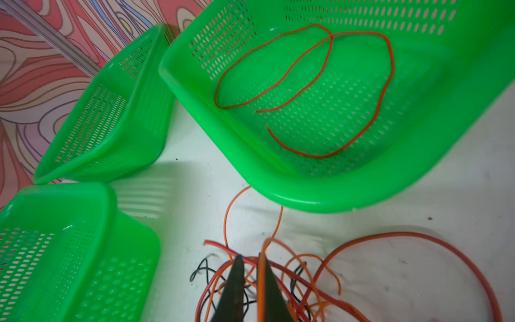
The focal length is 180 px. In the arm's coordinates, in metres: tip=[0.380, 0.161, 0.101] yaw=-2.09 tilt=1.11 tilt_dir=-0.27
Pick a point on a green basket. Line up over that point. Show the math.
Green basket: at (278, 192)
Spot straight below the gripper: (289, 272)
Gap right in the picture ≈ 0.022 m, after correcting for the viewing angle (in raw pixels, the point is left of the landing spot)
Gap up in the picture ≈ 0.031 m
Picture right, in the arm's axes = (cos(yaw), sin(yaw)) = (cos(-2.09), sin(-2.09)) = (-0.496, -0.868)
Picture up, in the arm's axes = (-sin(yaw), cos(yaw)) = (0.868, -0.496)
Move = gap right × picture right + gap up × picture up = 0.022 × (-0.496, -0.868) + 0.031 × (0.868, -0.496) = (0.016, -0.034) m
Goal = tip + move = (0.380, 0.161) + (0.016, -0.034) = (0.396, 0.127) m
Distance to move = √(0.016² + (-0.034)²) = 0.038 m
Lined up before the move (within 0.02 m)? 0.038 ≥ 0.02, so no
